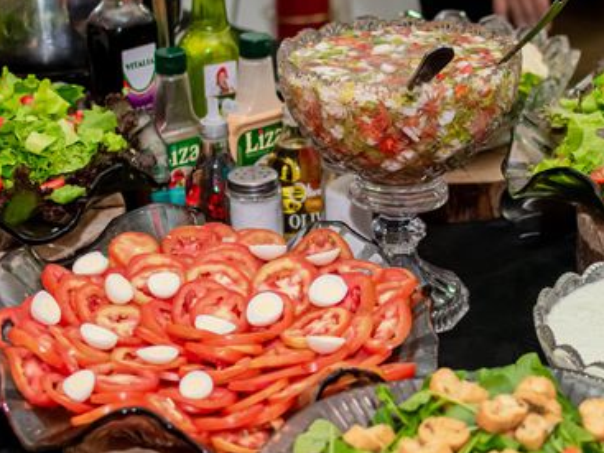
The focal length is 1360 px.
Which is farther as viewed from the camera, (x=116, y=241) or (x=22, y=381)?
(x=116, y=241)

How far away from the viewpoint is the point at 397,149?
4.68 feet

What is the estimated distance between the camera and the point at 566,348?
123 centimetres

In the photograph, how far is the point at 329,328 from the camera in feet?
4.23

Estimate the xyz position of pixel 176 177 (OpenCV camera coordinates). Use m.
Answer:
(-0.16, -0.06, 1.73)

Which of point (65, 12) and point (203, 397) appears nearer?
point (203, 397)

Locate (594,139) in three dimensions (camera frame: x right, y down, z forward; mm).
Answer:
(349, -104, 1627)

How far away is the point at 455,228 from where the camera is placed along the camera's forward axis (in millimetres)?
1803

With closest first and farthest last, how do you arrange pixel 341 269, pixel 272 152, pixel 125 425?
pixel 125 425 < pixel 341 269 < pixel 272 152

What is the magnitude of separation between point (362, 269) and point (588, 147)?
39cm

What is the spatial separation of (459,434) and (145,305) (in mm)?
408

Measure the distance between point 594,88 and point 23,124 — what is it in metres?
0.72

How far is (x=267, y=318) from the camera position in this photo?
4.21ft

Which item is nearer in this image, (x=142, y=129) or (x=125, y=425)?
(x=125, y=425)

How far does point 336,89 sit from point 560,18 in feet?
13.0

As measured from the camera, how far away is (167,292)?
1345 mm

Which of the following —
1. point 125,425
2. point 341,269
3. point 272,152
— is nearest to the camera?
point 125,425

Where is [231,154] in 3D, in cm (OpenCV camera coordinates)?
(-9, -9, 171)

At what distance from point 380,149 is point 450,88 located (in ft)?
0.31

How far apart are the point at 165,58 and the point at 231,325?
1.69 feet

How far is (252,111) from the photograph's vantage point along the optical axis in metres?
1.75

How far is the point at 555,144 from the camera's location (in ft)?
5.71

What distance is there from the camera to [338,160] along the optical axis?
1.48m
